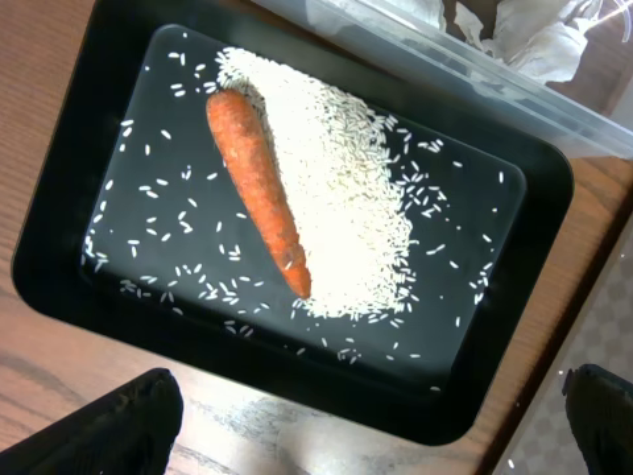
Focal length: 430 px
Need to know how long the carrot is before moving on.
13.1 cm
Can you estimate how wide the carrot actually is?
2.4 cm
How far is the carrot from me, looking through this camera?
24.6 cm
